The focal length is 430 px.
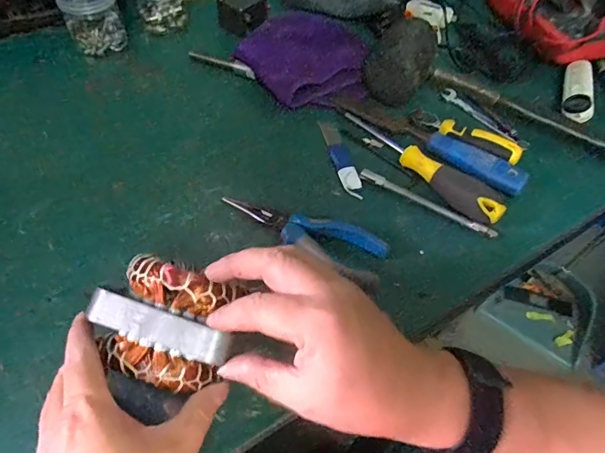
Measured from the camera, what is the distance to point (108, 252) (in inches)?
14.76

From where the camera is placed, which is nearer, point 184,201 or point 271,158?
point 184,201

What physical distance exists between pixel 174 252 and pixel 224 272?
0.479 ft

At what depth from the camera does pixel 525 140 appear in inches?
19.02

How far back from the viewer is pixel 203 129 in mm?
475

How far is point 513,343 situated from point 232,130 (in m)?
1.117

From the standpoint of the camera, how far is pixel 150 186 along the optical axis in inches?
16.61

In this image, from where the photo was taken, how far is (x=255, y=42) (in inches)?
20.82

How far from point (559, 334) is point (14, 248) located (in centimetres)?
133.6

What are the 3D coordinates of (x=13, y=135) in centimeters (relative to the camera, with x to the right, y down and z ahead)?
(-30.5, -9.5, 45.5)

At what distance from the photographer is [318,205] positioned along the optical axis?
16.62 inches

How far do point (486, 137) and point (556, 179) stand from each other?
94 millimetres

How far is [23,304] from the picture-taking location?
34.2cm

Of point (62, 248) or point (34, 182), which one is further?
point (34, 182)

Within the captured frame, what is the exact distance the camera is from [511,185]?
0.418 m

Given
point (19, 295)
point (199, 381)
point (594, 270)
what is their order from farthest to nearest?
point (594, 270)
point (19, 295)
point (199, 381)

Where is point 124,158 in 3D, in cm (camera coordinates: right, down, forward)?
(-18.4, -7.0, 44.7)

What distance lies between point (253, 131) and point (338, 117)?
0.097m

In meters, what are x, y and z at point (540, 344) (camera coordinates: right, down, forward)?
(0.680, 0.337, 1.215)

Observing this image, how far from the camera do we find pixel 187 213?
40.3 centimetres

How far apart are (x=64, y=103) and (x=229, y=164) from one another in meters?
0.212

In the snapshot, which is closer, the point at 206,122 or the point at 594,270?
the point at 206,122

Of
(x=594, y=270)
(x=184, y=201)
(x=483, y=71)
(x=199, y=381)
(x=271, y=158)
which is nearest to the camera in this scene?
(x=199, y=381)
